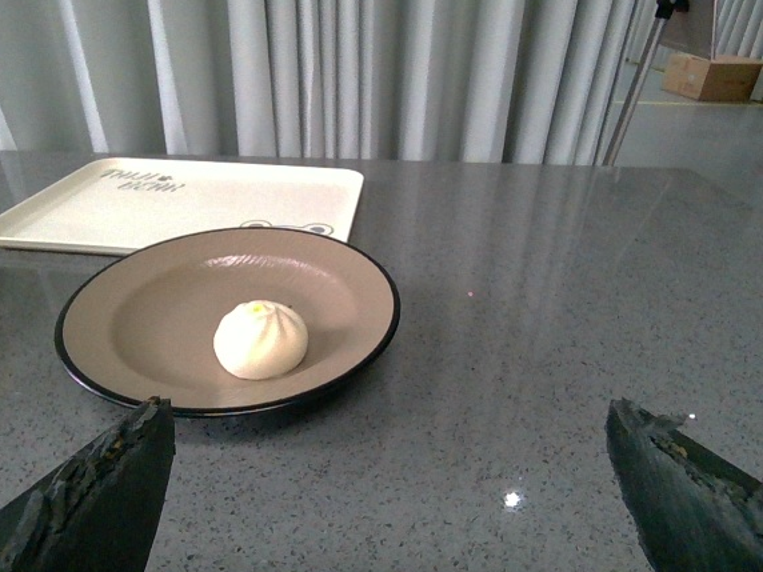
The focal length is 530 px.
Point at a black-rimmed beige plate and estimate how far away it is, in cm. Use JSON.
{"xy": [136, 328], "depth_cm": 36.7}
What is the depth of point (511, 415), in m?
0.33
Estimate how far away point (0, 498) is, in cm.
27.5
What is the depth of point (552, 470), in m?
0.29
